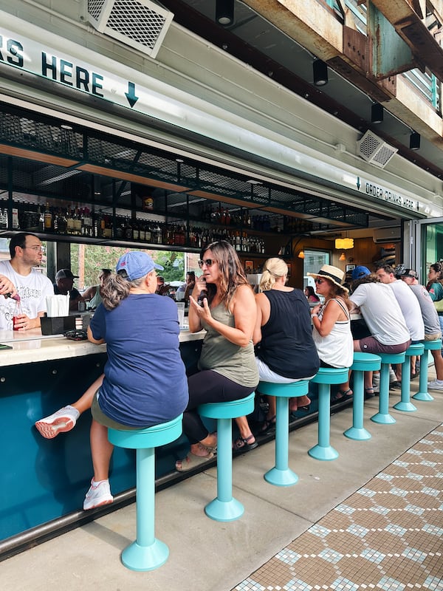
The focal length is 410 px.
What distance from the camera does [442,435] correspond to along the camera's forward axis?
11.7ft

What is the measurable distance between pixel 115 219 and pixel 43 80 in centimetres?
274

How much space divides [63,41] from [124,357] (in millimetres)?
1953

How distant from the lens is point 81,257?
7465 millimetres

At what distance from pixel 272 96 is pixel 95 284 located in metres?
3.99

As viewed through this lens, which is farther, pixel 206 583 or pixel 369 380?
pixel 369 380

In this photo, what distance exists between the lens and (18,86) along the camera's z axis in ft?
7.59

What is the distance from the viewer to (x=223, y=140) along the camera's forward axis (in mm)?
3484

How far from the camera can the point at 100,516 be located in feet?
7.51

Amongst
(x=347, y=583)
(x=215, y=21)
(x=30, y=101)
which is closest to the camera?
(x=347, y=583)

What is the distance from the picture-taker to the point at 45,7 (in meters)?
2.49

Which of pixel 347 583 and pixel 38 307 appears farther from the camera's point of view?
pixel 38 307

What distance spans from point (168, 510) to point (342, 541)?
0.95 meters

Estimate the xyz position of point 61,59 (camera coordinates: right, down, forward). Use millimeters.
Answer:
(-934, -1379, 2420)

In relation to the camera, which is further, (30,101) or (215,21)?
(215,21)

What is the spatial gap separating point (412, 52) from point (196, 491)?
329 cm

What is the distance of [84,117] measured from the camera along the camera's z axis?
268cm

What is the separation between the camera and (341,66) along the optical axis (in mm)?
2963

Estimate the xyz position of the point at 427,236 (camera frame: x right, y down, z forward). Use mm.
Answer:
(3582, -1022, 7211)

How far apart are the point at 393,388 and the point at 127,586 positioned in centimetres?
429

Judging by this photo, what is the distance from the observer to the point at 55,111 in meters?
2.59

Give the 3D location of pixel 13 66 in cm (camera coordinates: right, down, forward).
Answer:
(-111, -122, 221)

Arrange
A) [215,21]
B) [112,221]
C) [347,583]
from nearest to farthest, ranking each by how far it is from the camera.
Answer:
1. [347,583]
2. [215,21]
3. [112,221]
